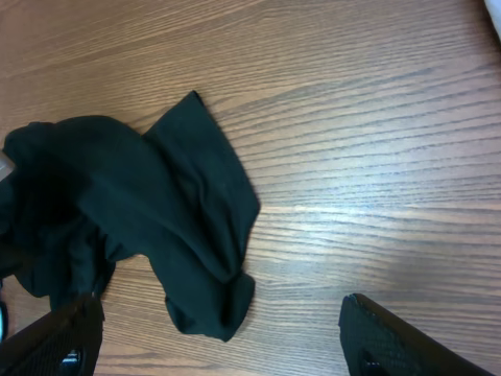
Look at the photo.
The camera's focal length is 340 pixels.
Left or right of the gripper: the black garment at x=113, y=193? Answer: The black garment at x=113, y=193? left.
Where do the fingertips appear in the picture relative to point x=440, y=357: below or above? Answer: The fingertips appear above point x=440, y=357 in the picture.
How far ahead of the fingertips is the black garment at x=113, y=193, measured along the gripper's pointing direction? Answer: That'd be 25.7 centimeters.
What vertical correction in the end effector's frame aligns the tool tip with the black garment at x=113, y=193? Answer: The gripper should go 8.8 centimeters down.
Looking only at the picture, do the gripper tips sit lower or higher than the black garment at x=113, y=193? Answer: In the picture, the gripper tips appear lower than the black garment at x=113, y=193.
